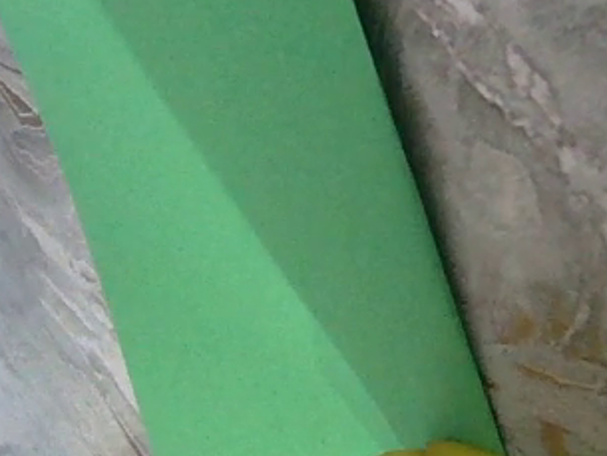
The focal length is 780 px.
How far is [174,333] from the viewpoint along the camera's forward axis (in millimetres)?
144

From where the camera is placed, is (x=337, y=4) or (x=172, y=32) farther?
(x=172, y=32)

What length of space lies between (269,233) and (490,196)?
4.0 cm

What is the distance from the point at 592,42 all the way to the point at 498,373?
37mm

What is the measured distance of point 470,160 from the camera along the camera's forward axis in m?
0.07

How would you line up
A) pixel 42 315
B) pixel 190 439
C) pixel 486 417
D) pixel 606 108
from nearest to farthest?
pixel 606 108
pixel 486 417
pixel 190 439
pixel 42 315

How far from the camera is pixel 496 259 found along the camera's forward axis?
2.95 inches

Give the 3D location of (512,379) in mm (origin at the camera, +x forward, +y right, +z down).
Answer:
(79, 22, 16)

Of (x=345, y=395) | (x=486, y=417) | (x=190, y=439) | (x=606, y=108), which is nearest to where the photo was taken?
(x=606, y=108)

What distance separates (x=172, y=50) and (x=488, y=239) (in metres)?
0.06

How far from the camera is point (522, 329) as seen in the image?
7.5 cm

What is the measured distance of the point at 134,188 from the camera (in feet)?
0.45

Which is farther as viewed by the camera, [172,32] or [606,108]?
[172,32]

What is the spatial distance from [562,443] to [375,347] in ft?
0.09

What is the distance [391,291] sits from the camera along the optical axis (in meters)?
0.09

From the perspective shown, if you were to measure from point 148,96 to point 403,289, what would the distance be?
54 millimetres

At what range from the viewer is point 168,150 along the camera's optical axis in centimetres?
12.1

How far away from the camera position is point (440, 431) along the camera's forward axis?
91 millimetres

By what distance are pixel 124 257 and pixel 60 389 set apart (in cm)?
8.7

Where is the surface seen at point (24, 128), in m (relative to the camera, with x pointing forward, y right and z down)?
(0.174, -0.058, -0.021)

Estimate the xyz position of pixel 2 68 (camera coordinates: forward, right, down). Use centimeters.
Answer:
(17.2, -6.2, -3.4)

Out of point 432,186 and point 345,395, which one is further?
point 345,395

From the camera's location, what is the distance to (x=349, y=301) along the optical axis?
0.10 m
